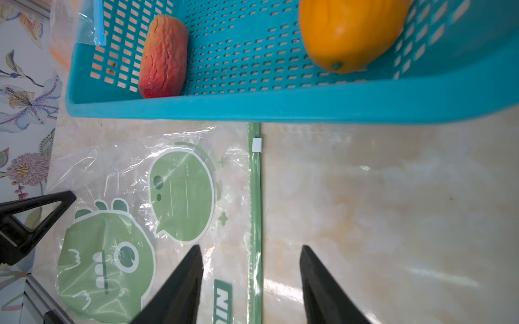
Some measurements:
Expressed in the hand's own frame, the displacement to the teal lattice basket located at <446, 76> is 0.054 meters to the right, 0.084 meters up and 0.007 meters back.
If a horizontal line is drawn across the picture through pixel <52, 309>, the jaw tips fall above it.
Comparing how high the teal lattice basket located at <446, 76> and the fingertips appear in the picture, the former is higher.
